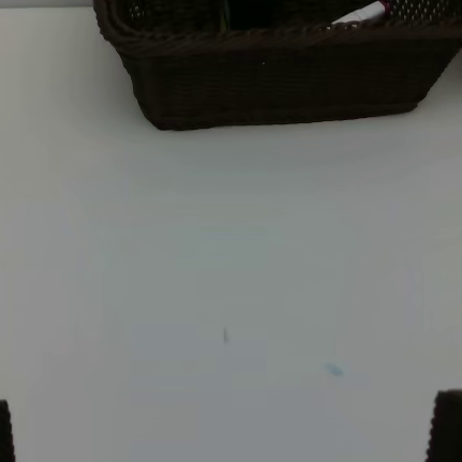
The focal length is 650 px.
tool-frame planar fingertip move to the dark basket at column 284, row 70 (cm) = right by 5.8 and up by 1.4
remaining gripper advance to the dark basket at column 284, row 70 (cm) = 39.7
